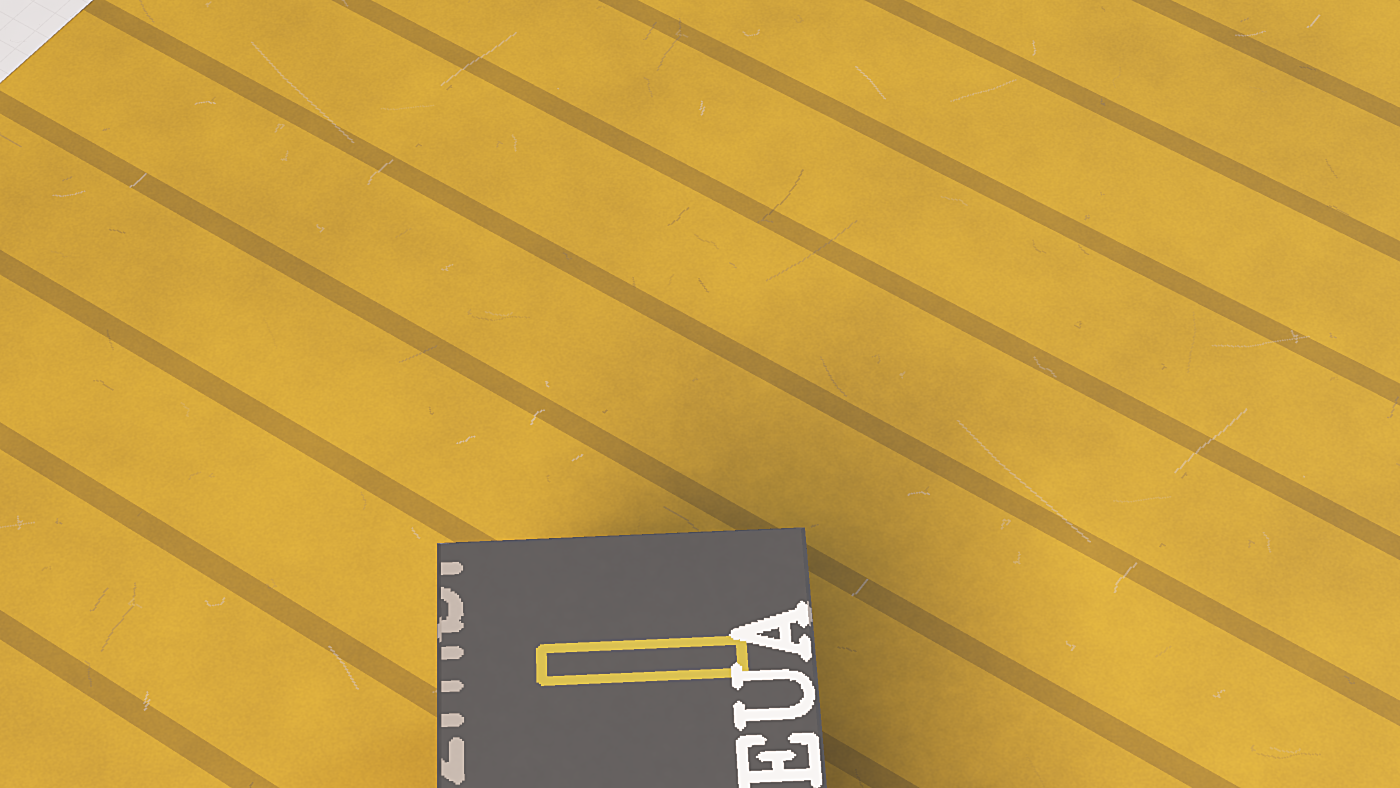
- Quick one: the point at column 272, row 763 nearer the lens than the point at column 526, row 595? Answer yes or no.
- No.
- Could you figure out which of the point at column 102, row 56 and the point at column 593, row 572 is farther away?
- The point at column 102, row 56.
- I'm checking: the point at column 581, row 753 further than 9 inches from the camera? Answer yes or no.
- Yes.
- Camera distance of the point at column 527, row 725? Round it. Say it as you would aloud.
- Twenty-two inches.
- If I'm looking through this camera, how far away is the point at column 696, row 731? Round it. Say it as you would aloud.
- Twenty-two inches.
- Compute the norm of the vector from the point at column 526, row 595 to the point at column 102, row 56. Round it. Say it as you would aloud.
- Fourteen inches.
